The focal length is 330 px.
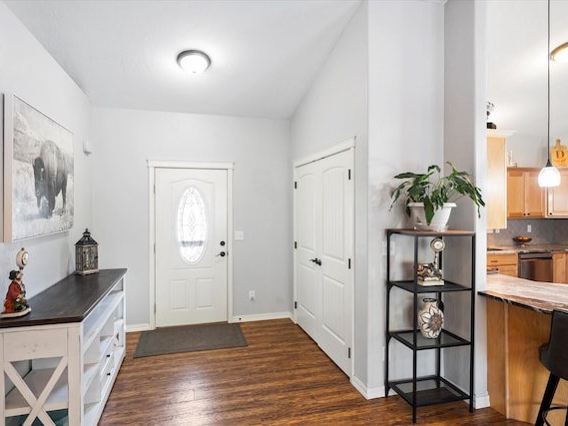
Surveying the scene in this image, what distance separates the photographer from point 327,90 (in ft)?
10.8

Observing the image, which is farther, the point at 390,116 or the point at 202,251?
the point at 202,251

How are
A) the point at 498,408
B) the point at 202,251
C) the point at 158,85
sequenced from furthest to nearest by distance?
the point at 202,251 > the point at 158,85 > the point at 498,408

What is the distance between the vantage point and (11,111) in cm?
189

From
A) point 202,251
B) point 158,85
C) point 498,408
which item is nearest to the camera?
point 498,408

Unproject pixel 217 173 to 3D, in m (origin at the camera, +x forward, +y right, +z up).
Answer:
(4.23, -0.88, 0.52)

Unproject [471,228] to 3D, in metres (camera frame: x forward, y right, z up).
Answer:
(2.53, 1.43, -0.12)

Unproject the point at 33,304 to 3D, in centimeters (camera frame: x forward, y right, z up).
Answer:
(204, -161, -59)

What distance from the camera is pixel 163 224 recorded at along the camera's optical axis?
4.05 m

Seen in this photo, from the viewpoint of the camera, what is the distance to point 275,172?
4.43 metres

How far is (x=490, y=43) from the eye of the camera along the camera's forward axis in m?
3.38

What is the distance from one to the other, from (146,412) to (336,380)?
1546 mm

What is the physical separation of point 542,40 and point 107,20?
4170 millimetres

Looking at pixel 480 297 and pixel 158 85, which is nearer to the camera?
pixel 480 297

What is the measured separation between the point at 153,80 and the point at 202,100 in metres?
0.61

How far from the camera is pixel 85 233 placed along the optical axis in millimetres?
2981

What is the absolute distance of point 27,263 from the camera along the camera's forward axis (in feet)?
6.74

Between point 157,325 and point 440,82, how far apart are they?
4038mm

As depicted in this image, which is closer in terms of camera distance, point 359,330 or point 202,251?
point 359,330

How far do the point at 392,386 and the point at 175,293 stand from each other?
2730mm

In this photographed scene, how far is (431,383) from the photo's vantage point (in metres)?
2.69

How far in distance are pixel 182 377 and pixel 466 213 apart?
2766mm

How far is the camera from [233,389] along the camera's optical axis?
8.80ft
